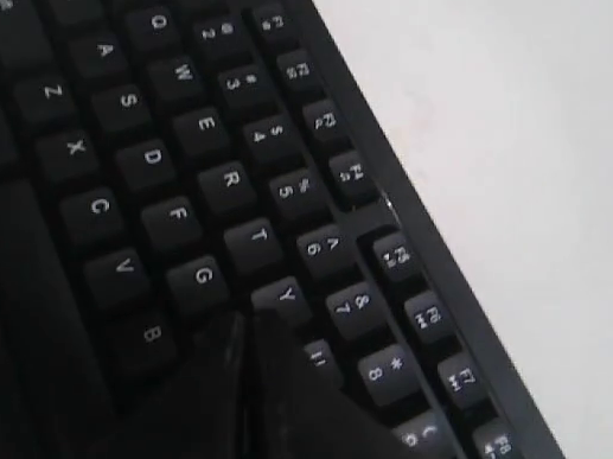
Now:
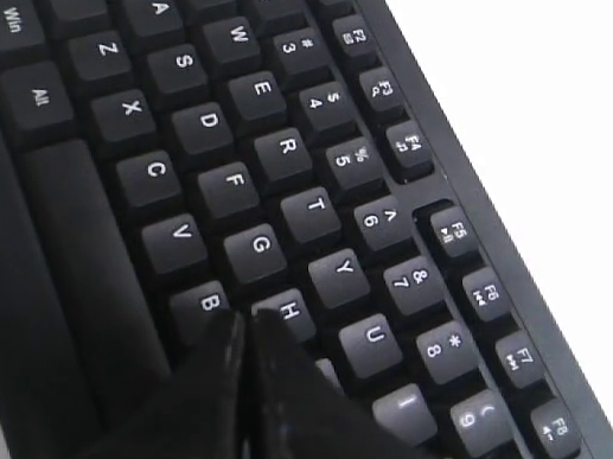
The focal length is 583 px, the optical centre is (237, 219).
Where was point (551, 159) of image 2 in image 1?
[502, 180]
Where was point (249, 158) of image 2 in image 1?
[192, 192]
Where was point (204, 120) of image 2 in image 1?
[148, 157]
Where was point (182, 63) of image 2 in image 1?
[126, 102]
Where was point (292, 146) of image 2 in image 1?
[235, 179]
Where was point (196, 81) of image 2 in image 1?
[140, 119]
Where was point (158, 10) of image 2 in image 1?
[103, 52]
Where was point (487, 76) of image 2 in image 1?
[437, 101]
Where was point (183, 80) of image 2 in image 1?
[127, 118]
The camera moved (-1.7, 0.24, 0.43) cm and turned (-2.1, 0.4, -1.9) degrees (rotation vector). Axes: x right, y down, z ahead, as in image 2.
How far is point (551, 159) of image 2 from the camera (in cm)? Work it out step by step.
Same point in image 1: (502, 180)
Lens distortion: small
Corrected for the turn = (502, 180) rotated by (2.1, -0.4, 1.9) degrees = (499, 167)
Shift in x = 499 - 551 = -52 px
Pixels from centre = 499 - 237 = 262 px
Depth = (focal length * move right - pixels from centre * move ahead) / shift = (583 * (-1.7) - 262 * 0.43) / (-52) = (-991.1 - 112.66) / (-52) = -1103.76 / (-52) = 21.2 cm
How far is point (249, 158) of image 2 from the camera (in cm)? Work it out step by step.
Same point in image 1: (192, 192)
Lens distortion: small
Corrected for the turn = (192, 192) rotated by (2.1, -0.4, 1.9) degrees = (189, 169)
Shift in x = 189 - 249 = -60 px
Pixels from centre = 189 - 237 = -48 px
Depth = (focal length * move right - pixels from centre * move ahead) / shift = (583 * (-1.7) - (-48) * 0.43) / (-60) = (-991.1 - (-20.64)) / (-60) = -970.46 / (-60) = 16.2 cm
